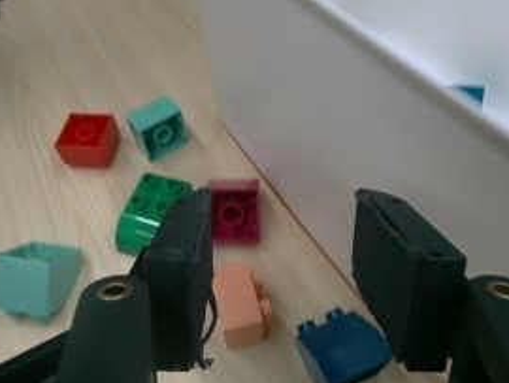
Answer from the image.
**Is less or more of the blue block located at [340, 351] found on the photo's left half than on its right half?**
Less.

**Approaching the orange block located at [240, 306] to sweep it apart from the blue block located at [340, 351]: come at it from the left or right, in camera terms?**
Right.

